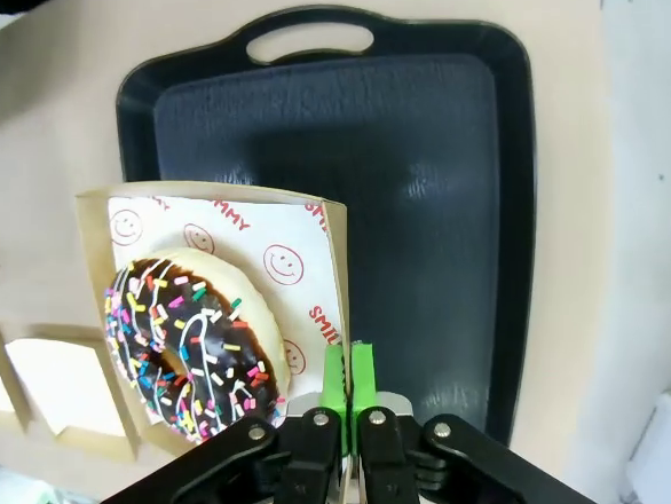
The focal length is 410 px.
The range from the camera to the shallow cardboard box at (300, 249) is 15.4cm.
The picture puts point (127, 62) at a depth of 27.6cm.
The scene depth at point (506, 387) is 30.7cm.
